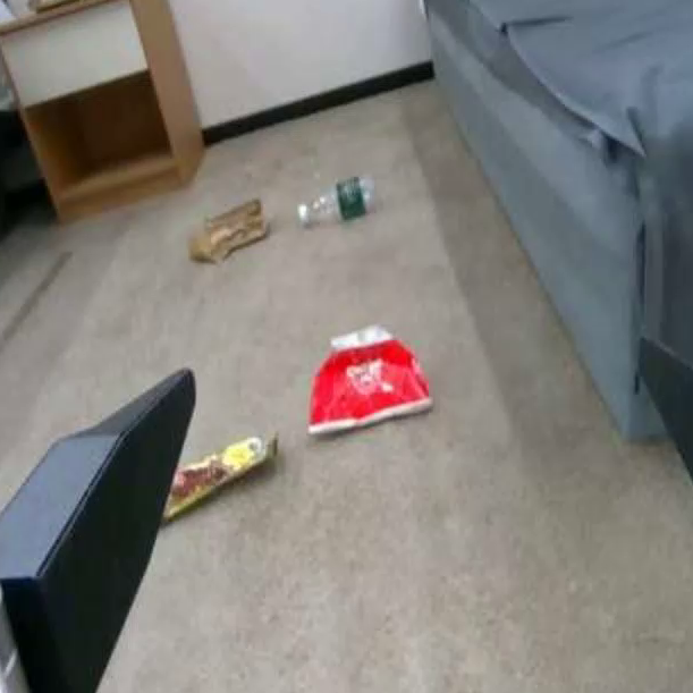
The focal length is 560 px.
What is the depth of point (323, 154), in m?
1.618
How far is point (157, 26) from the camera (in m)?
1.642
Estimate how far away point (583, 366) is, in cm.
74.2
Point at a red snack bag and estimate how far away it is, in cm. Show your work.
Pixel: (369, 382)
Edges: (312, 390), (418, 363)
Apparent size = sqrt((418 - 312)**2 + (390 - 363)**2) = 109 px
Actual size ~ 14.9 cm
Distance from the camera = focal length * actual size / apparent size = 560 * 14.9 / 109 = 76.6 cm
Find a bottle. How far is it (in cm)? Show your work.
Pixel: (346, 203)
Edges: (298, 216), (372, 191)
Apparent size = sqrt((372 - 298)**2 + (216 - 191)**2) = 78 px
Actual size ~ 17.1 cm
Distance from the camera = focal length * actual size / apparent size = 560 * 17.1 / 78 = 122.8 cm
